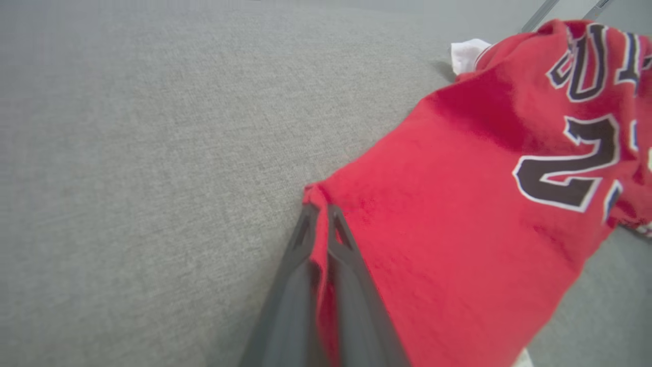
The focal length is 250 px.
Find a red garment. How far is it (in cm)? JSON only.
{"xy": [479, 225], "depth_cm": 11.6}
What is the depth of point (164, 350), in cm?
7.1
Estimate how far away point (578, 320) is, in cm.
12.6
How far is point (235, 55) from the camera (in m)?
0.160
